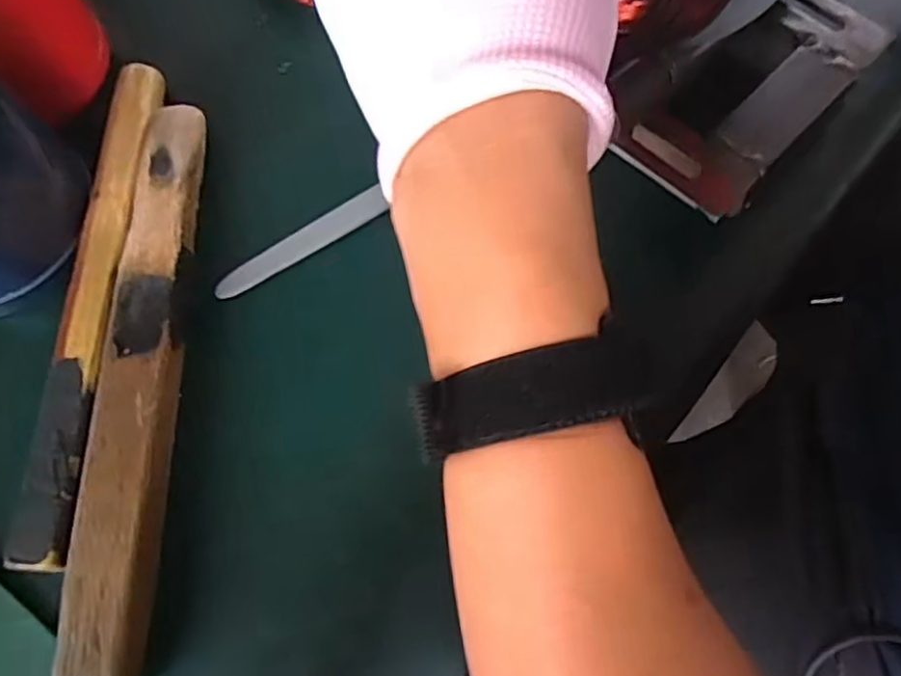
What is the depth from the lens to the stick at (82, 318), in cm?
29.0
